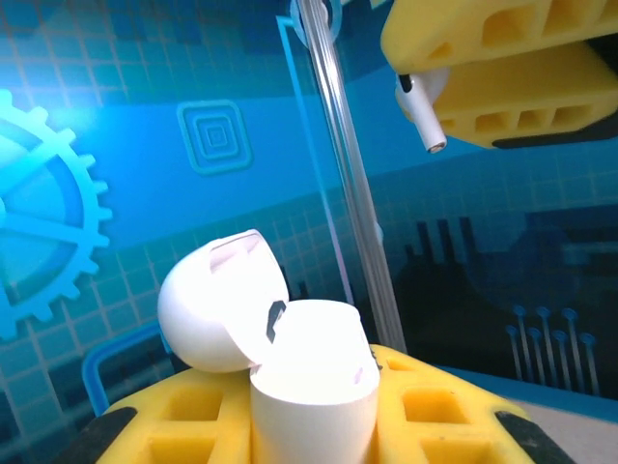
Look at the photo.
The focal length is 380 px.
Input: Distance between the surface at [164, 118] and the surface at [242, 208] please
Answer in a sentence.
Output: A straight line from the surface at [164, 118] to the surface at [242, 208] would be 0.181 m long.
Input: Where along the depth axis is the surface at [189, 167], counting from the camera? Answer in a sentence.
Output: The surface at [189, 167] appears at a camera distance of 0.573 m.
Input: Let me know the depth of the surface at [242, 208]. Tell me briefly.
Output: The depth of the surface at [242, 208] is 0.629 m.
Input: how far is it the surface at [353, 42] to the surface at [51, 282]
Answer in a sentence.
Output: Between the surface at [353, 42] and the surface at [51, 282], the distance is 0.640 m.
